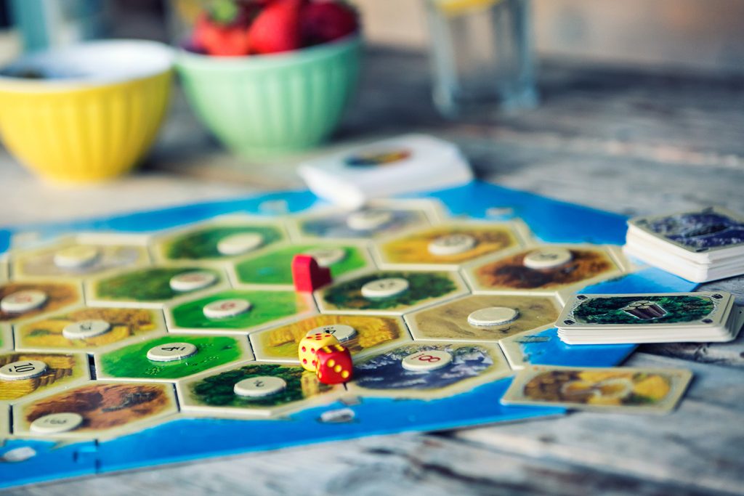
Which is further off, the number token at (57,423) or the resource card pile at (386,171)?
The resource card pile.
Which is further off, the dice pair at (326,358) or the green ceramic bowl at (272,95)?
The green ceramic bowl.
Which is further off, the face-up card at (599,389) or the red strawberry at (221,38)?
The red strawberry.
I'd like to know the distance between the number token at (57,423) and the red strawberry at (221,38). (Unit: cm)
Approx. 37.9 cm.
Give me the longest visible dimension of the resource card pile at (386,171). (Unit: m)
Approx. 0.105 m.
